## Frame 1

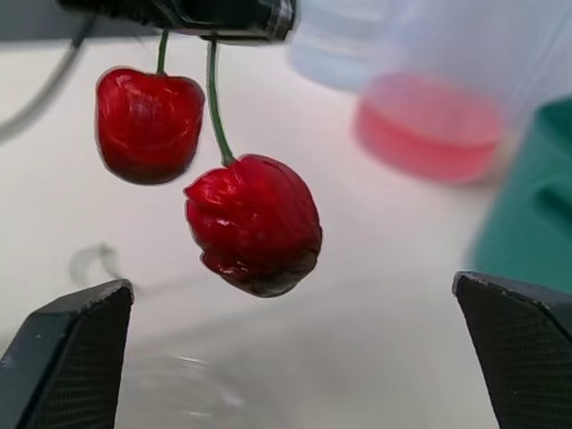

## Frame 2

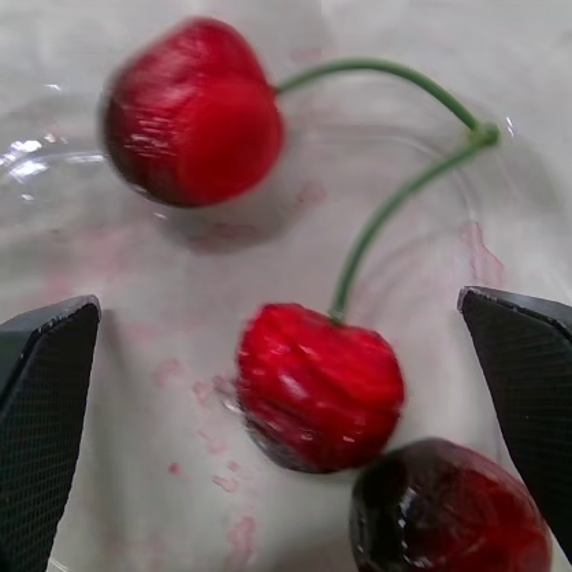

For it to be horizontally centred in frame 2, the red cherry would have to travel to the right.
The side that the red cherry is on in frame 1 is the left.
